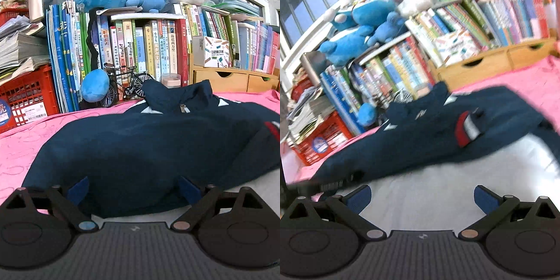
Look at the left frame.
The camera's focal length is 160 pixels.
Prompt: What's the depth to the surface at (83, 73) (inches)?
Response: 13.4 in

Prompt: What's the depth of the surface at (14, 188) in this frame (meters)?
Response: 0.165 m

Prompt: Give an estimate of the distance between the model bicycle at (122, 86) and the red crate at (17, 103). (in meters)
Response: 0.275 m

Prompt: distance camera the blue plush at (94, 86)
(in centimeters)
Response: 31.9 cm

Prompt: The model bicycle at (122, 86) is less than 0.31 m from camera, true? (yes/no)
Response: No

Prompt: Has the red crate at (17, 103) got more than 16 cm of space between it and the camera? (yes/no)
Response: Yes

